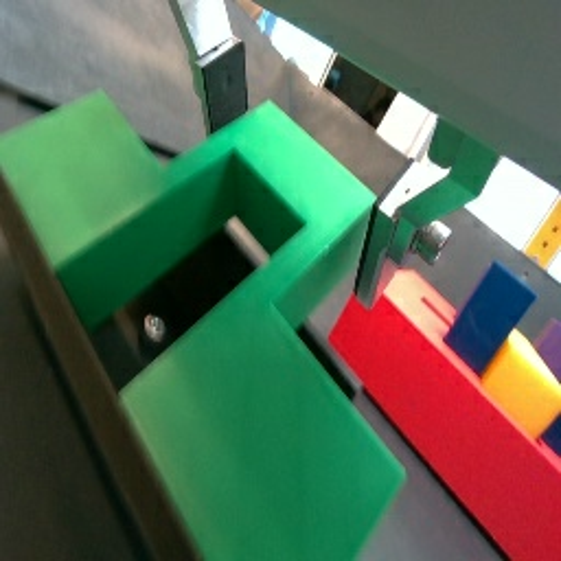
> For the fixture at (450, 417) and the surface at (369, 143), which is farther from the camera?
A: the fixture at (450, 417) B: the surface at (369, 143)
B: the surface at (369, 143)
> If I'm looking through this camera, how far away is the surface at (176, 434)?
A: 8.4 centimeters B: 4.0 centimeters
A: 8.4 centimeters
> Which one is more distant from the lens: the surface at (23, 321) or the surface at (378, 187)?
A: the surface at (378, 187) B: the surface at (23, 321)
A: the surface at (378, 187)
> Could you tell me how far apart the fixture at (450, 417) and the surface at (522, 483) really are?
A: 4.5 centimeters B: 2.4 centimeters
A: 4.5 centimeters
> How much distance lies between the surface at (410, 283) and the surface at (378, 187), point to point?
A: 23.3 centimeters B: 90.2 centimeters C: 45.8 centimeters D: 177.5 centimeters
A: 23.3 centimeters
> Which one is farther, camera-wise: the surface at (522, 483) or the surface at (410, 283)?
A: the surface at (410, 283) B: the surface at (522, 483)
A: the surface at (410, 283)
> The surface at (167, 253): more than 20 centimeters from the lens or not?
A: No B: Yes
A: No
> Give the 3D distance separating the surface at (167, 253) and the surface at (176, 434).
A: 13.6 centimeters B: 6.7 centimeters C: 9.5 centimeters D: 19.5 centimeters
B: 6.7 centimeters
